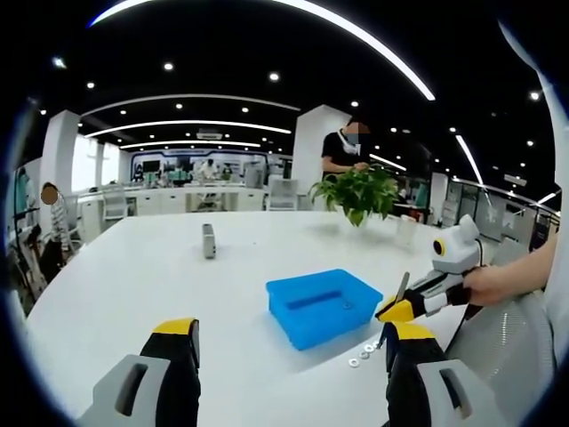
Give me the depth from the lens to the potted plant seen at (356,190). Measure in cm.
68.7 centimetres
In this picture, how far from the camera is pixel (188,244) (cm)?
54.0 centimetres
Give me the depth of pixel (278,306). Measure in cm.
25.2 centimetres
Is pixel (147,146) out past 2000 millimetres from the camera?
Yes
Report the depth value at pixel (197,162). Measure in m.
4.437 metres
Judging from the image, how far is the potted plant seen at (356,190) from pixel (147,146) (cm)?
599.0 centimetres
